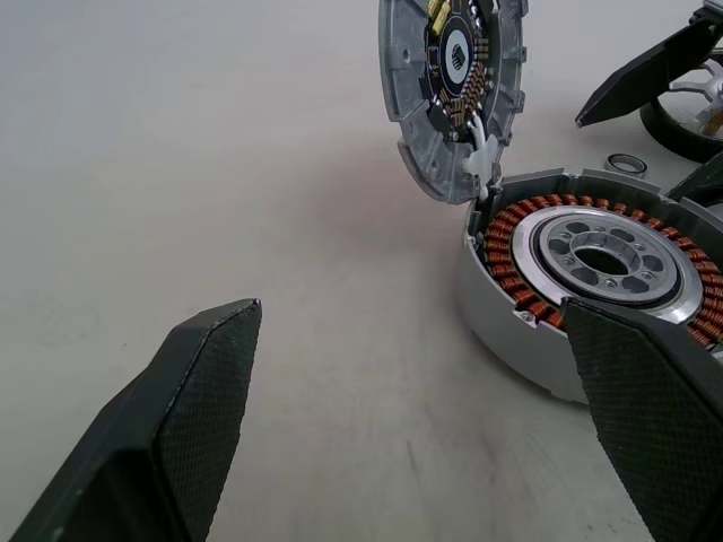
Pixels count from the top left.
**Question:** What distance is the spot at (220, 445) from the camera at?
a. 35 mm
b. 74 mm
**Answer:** b

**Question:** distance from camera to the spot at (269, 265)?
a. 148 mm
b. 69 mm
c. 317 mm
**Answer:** a

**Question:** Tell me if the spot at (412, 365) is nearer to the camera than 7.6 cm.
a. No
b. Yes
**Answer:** a

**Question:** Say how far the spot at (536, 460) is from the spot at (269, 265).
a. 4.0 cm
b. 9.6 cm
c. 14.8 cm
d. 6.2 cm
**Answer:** b

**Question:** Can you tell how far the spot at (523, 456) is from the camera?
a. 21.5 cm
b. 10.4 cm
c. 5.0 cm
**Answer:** b

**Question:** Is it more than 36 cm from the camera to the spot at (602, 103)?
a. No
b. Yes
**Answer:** a

